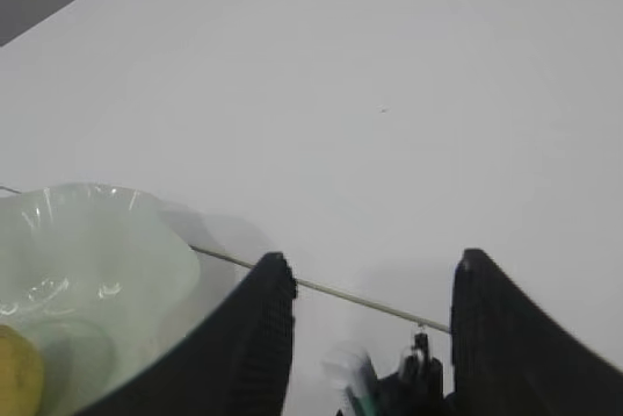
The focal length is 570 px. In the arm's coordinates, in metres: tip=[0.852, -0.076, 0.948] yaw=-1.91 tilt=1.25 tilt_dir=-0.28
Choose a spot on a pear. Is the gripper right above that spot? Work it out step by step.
Pear: pixel (15, 380)
Spot straight below the gripper: (398, 382)
Error right in the image ~ -0.196 m
Error up in the image ~ 0.059 m
Image right, in the arm's axes = (cos(yaw), sin(yaw)) = (cos(-1.91), sin(-1.91)) = (-0.333, -0.943)
Image up, in the arm's axes = (-sin(yaw), cos(yaw)) = (0.943, -0.333)
Move = error right * image right + error up * image up = -0.196 * (-0.333, -0.943) + 0.059 * (0.943, -0.333) = (0.121, 0.165) m
Target = tip + move = (0.852, -0.076) + (0.121, 0.165) = (0.973, 0.089) m
Length of the move = sqrt(0.121**2 + 0.165**2) = 0.205 m
Lined up (within 0.02 m)? 0.205 >= 0.02, so no
